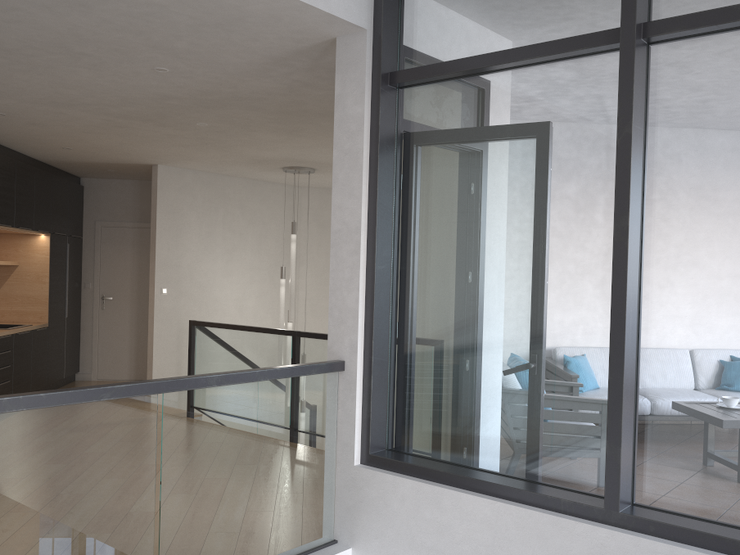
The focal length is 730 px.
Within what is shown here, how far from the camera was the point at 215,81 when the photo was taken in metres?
4.56

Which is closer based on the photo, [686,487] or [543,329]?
[686,487]

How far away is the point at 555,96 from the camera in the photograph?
9.97 ft

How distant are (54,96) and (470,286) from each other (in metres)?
3.46

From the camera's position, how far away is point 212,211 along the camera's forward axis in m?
8.86

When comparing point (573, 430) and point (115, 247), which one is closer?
point (573, 430)

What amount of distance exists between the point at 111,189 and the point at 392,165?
718cm

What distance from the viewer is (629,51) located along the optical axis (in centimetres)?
271

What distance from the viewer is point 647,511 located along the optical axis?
2.72 meters

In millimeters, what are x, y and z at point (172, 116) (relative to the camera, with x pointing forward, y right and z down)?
(5652, -1525, -1241)

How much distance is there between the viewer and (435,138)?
11.3 ft

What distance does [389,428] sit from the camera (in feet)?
11.8

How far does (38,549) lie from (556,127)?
251 cm

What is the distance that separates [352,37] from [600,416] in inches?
83.1

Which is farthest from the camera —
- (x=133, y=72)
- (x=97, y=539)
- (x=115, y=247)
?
(x=115, y=247)

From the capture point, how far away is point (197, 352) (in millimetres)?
7463

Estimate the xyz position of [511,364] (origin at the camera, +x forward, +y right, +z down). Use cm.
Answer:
(315, 62, 38)

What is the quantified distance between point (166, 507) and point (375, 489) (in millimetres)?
1014

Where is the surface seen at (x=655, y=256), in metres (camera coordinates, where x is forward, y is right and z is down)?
(2.76, 1.09, -0.08)

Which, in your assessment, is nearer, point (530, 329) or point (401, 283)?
point (530, 329)

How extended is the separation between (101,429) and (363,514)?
4.56 feet

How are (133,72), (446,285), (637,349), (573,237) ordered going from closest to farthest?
(637,349) < (573,237) < (446,285) < (133,72)

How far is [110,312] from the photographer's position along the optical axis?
9.79m
